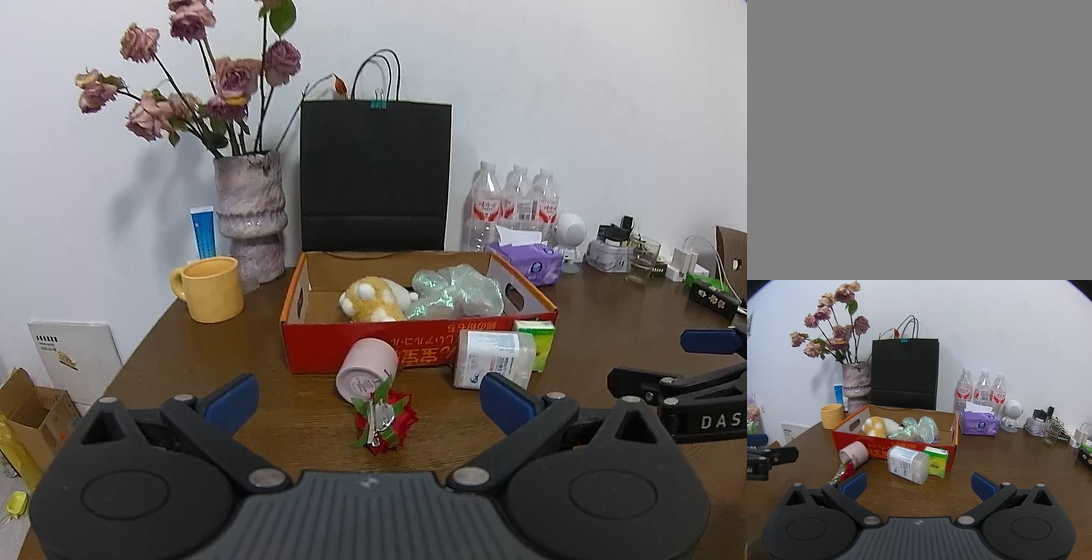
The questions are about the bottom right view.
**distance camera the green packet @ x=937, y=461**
It's 33.8cm away.

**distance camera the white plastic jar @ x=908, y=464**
It's 31.6cm away.

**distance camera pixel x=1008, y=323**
It's 47.6cm away.

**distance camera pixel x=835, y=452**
It's 42.5cm away.

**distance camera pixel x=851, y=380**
It's 59.6cm away.

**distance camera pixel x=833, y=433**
It's 39.5cm away.

